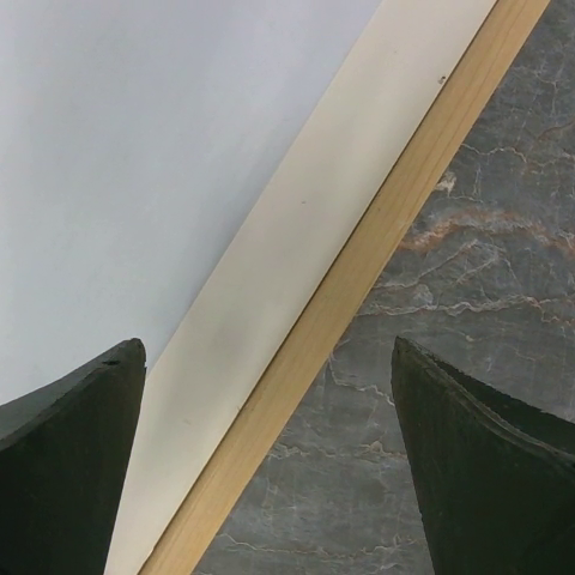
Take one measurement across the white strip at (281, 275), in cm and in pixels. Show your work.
Real span ≈ 3.8 cm
Edge pixels: (231, 244), (311, 294)
Apparent span = √((311 − 231)² + (294 − 244)²) = 94 px
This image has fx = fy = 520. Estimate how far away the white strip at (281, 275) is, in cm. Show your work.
Distance = focal length × real span / apparent span = 520 × 3.8 / 94 = 21.0 cm
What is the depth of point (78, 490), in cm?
9.9
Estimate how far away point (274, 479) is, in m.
0.220
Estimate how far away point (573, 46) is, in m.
0.218
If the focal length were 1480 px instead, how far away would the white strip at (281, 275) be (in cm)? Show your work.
Distance = focal length × real span / apparent span = 1480 × 3.8 / 94 = 59.8 cm
